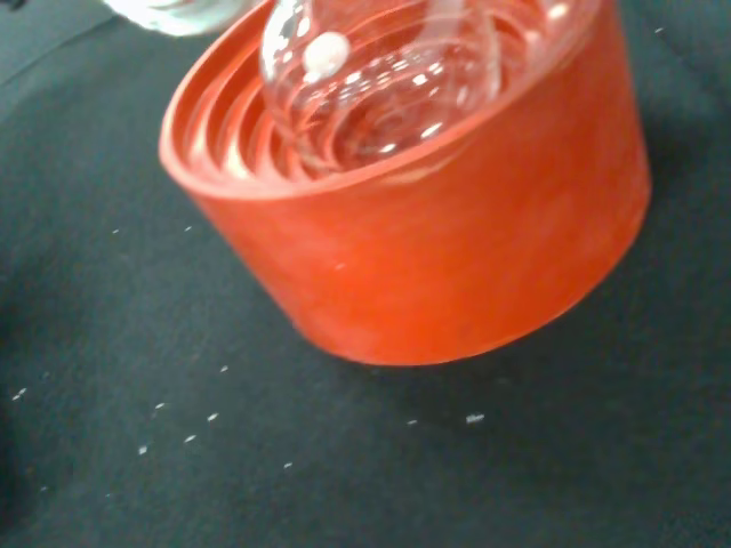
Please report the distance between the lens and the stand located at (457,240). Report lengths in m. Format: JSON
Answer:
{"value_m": 0.119}
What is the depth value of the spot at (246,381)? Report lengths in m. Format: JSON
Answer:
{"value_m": 0.161}
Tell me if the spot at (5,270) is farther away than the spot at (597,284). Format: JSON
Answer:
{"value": true}
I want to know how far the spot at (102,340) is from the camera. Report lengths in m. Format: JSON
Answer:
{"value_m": 0.194}
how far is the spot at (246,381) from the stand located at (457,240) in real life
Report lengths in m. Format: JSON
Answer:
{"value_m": 0.068}
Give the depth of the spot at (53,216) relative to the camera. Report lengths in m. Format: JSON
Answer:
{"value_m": 0.255}
